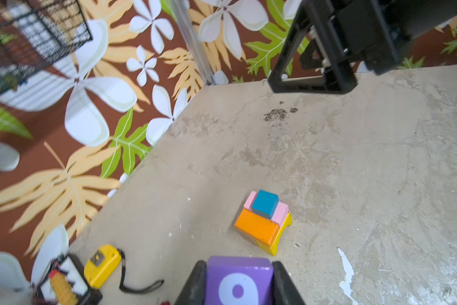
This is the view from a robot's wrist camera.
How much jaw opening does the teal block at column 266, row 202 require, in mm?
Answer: approx. 31 millimeters
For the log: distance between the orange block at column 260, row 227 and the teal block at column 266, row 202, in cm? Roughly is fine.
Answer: approx. 3 centimeters
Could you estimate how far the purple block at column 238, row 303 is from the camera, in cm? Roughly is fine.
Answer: approx. 8 centimeters
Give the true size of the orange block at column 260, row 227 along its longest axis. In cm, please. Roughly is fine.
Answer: approx. 6 centimeters
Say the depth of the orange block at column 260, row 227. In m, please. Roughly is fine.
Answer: approx. 0.27 meters
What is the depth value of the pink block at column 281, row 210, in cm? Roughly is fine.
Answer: approx. 28 centimeters
